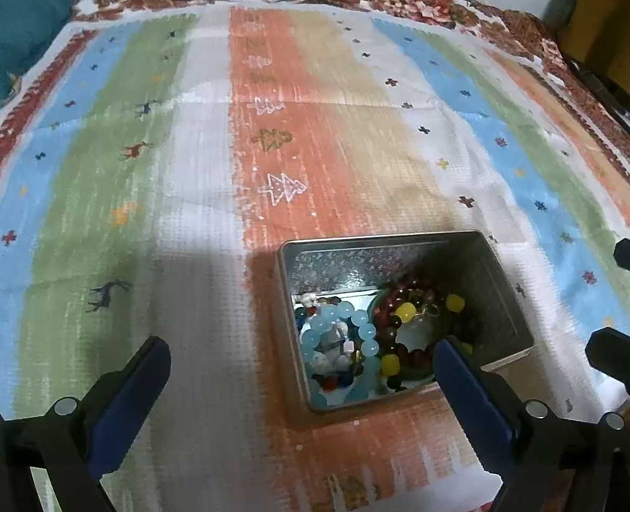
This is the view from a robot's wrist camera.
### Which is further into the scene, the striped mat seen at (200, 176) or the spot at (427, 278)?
the striped mat seen at (200, 176)

